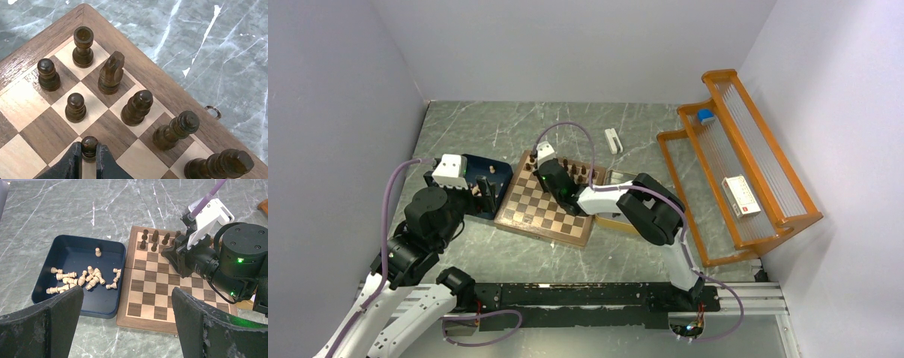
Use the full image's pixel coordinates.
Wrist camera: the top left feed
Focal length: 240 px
What's the spacing between the jaw tips and the dark pawn near (x=90, y=144)? [cm] Answer in JSON. Answer: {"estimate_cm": 0.5}
